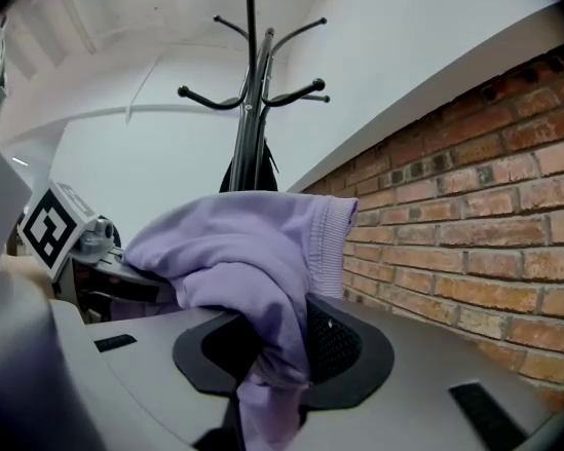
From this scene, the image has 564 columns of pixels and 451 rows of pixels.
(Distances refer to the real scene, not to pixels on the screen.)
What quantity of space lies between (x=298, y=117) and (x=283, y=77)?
0.928 metres

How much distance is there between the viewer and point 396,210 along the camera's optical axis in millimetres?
388

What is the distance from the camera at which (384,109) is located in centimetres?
26.3

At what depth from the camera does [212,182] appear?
3.477 ft

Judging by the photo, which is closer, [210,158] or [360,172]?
[360,172]

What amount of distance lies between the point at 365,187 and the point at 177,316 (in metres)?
0.598

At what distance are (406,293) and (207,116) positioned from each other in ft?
5.185

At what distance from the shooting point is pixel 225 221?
11.9 cm

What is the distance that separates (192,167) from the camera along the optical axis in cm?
101.3

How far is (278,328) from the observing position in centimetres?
8.9

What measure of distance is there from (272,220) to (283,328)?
0.254 ft

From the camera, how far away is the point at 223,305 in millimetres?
81

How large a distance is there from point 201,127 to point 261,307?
4.569ft

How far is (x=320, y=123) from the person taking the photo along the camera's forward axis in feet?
1.828

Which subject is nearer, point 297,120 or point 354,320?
point 354,320

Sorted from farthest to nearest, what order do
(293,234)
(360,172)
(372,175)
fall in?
1. (360,172)
2. (372,175)
3. (293,234)

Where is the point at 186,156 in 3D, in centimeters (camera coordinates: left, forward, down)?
(72.1, 99.6, -51.5)

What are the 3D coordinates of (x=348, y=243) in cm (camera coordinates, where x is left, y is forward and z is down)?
(-26.3, 58.4, 7.4)

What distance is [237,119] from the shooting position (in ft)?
3.618

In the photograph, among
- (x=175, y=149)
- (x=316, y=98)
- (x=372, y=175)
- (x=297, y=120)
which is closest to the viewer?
(x=316, y=98)

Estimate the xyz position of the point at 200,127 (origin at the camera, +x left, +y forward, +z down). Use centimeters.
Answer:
(64.5, 101.7, -77.2)

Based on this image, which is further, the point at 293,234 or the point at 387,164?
the point at 387,164

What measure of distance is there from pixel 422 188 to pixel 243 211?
435mm
